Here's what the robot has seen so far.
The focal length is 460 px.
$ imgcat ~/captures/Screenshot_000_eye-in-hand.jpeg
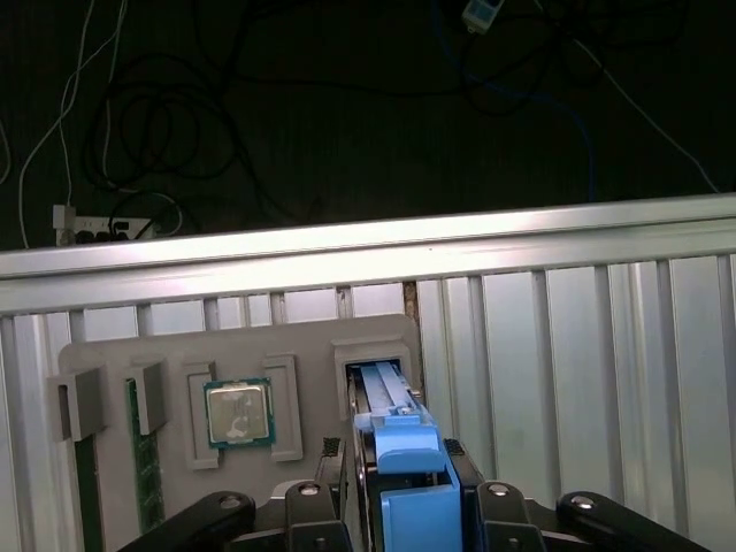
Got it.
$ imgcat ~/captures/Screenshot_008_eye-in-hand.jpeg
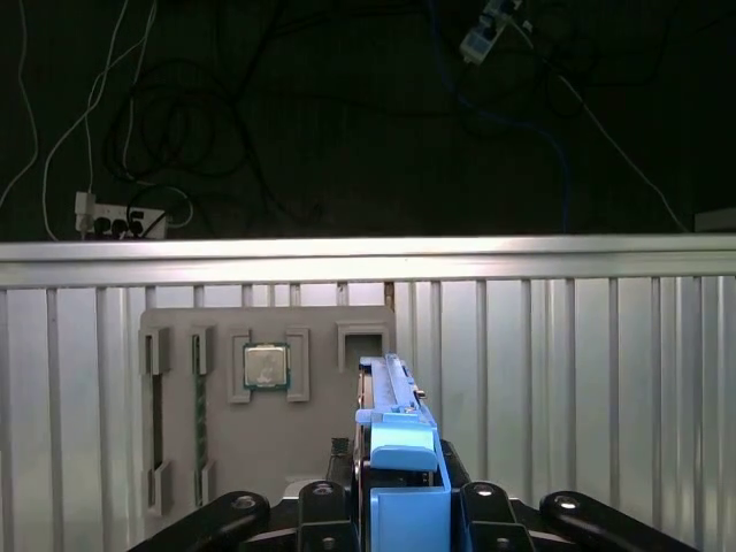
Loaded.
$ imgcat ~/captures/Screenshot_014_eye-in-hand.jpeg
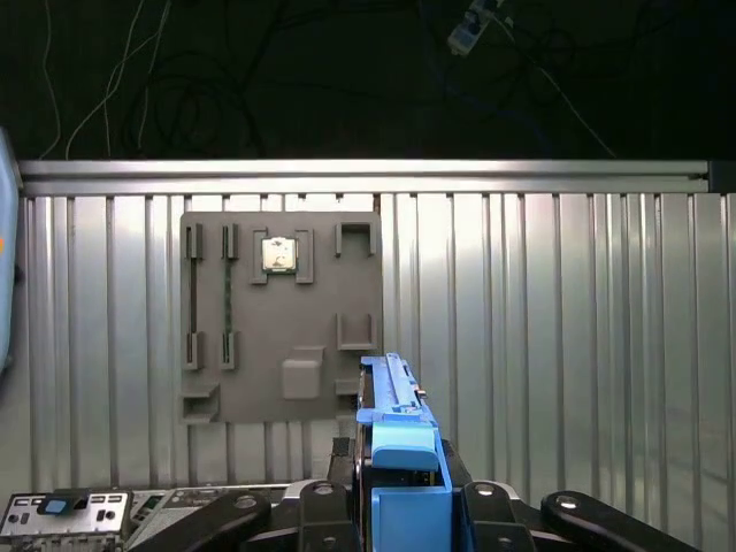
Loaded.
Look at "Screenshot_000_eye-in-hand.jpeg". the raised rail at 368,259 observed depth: 27.4 cm
